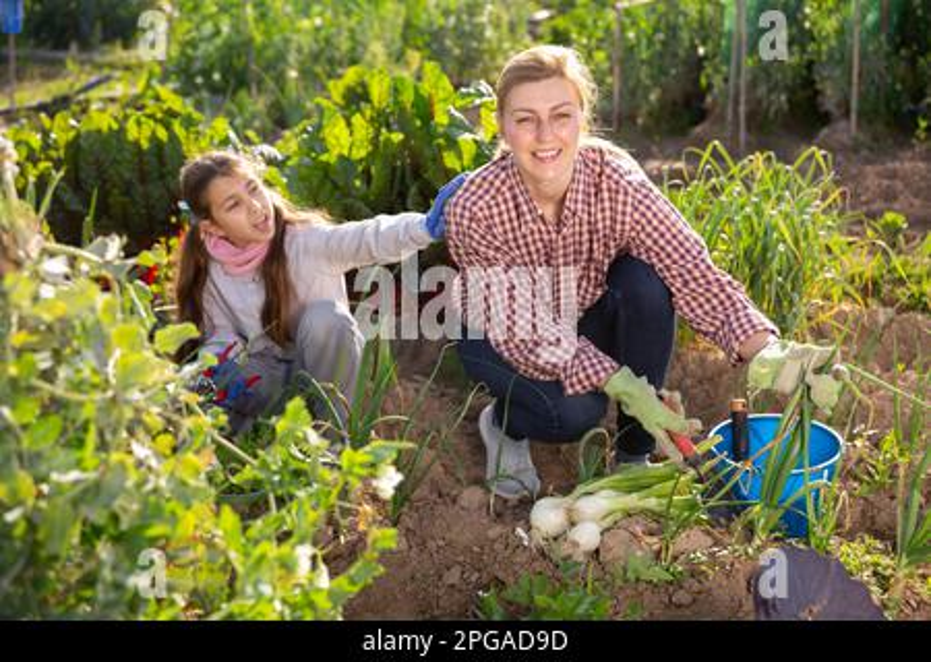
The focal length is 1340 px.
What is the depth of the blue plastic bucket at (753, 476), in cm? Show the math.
Endpoints: (711, 450), (844, 450)
Real size ~ 27.3 cm
Apparent size = 844 - 711 = 133 px
Distance from the camera = focal length * real size / apparent size = 1340 * 27.3 / 133 = 275.1 cm
